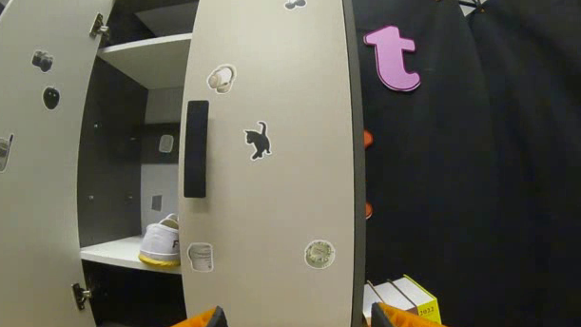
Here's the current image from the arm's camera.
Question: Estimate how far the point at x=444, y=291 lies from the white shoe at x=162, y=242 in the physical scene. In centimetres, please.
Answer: My estimate is 82 centimetres.

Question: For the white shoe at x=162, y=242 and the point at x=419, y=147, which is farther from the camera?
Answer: The point at x=419, y=147 is farther.

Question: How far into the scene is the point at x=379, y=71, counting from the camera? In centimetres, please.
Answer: It's 91 centimetres away.

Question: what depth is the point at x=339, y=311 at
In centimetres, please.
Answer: Depth: 40 centimetres.

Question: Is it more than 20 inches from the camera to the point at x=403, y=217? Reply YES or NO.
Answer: YES

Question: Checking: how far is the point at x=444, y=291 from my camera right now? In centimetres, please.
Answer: It's about 78 centimetres away.

